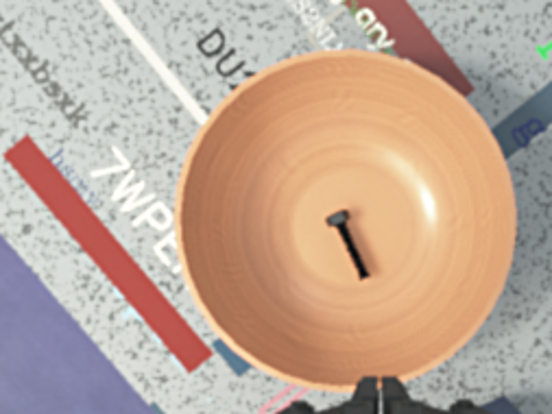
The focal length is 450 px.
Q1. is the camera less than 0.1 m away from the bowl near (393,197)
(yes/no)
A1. No

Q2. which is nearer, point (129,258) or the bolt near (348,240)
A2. bolt near (348,240)

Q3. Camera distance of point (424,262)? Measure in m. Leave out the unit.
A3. 0.246

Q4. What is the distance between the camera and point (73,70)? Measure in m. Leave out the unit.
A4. 0.306

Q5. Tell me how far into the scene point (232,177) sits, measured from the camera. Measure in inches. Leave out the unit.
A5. 10.0

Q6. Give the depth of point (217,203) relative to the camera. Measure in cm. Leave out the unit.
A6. 25.1

